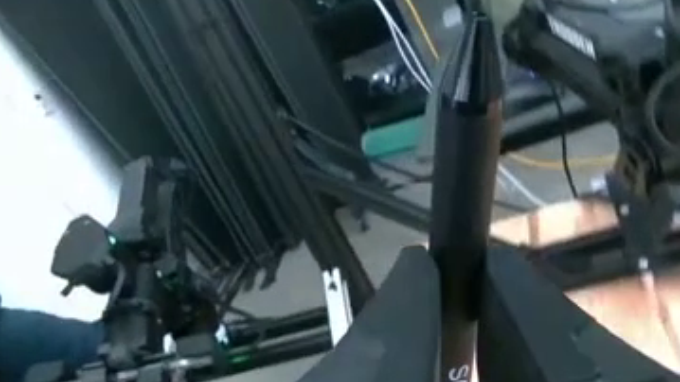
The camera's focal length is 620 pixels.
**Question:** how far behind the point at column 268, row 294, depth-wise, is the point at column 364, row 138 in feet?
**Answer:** Roughly 2.4 feet.

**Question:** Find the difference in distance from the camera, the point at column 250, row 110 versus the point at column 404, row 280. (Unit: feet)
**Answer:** The gap is 1.8 feet.

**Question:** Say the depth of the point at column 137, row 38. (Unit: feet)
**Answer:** Roughly 9.1 feet from the viewpoint.

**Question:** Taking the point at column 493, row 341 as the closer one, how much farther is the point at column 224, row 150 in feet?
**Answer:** Estimated 9.5 feet.

